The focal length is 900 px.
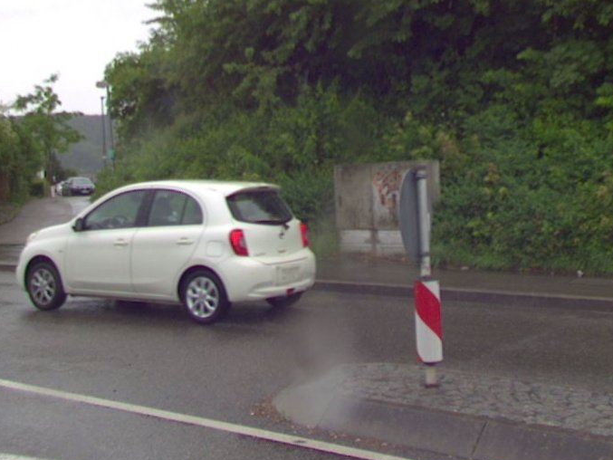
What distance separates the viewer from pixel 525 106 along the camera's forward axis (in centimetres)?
1611

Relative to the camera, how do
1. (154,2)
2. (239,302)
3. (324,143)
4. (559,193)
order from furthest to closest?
1. (154,2)
2. (324,143)
3. (559,193)
4. (239,302)

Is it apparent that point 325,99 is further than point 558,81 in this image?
Yes

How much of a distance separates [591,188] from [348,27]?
6.86 metres

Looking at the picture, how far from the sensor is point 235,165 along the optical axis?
63.3 feet

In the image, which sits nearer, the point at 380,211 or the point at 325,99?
the point at 380,211

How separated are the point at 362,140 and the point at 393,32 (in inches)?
116

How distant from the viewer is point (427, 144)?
633 inches

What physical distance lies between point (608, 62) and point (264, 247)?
918 centimetres

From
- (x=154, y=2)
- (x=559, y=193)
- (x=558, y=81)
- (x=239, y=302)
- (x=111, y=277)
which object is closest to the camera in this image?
(x=239, y=302)

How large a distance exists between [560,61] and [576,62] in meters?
0.30

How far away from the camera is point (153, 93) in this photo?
3108 centimetres

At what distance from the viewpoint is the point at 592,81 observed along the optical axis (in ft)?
52.6

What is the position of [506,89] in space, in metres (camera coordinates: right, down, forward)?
(3.59, -2.46, 16.16)

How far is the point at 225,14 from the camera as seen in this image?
19.7 metres

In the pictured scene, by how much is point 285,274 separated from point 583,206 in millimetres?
6321

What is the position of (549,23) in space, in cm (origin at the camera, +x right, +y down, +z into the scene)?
(435, -359, 1609)

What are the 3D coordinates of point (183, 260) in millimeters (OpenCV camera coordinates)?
(-1316, 312, 9651)

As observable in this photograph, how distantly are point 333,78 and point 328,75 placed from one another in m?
0.17

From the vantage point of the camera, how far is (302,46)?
1733 centimetres

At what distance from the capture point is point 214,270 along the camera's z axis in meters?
9.43

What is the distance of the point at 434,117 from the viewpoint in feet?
55.5

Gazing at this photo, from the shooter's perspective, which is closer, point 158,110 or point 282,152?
point 282,152
